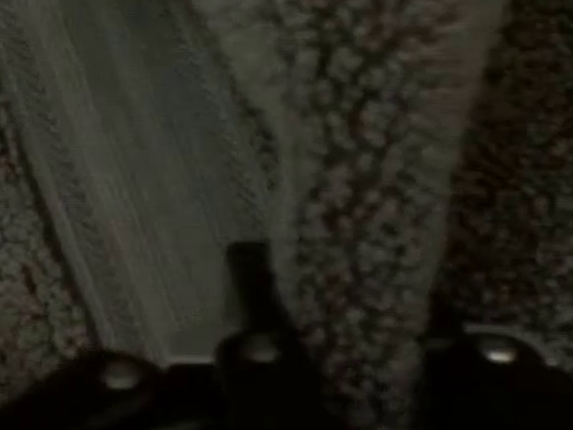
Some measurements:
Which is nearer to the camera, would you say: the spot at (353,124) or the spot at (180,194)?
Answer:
spot at (353,124)
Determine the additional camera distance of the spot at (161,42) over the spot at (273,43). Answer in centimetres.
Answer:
2.5
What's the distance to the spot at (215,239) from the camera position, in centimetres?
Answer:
15.8
